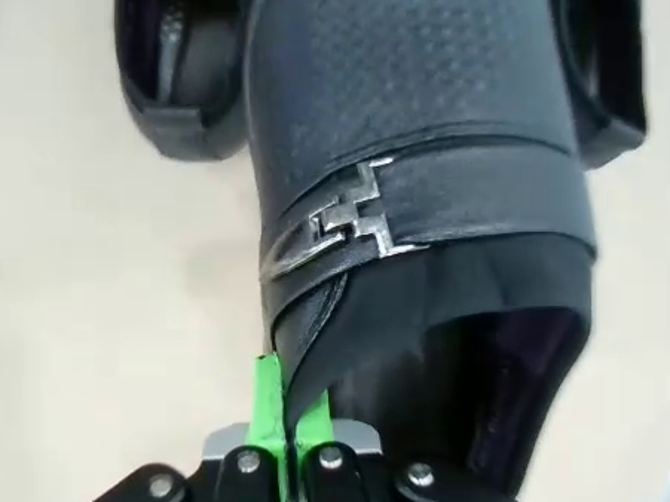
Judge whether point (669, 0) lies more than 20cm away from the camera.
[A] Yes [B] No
A
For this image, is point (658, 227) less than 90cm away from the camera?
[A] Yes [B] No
A
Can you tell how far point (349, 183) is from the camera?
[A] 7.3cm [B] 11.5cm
B
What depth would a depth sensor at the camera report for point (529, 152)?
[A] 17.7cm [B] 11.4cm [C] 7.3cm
B
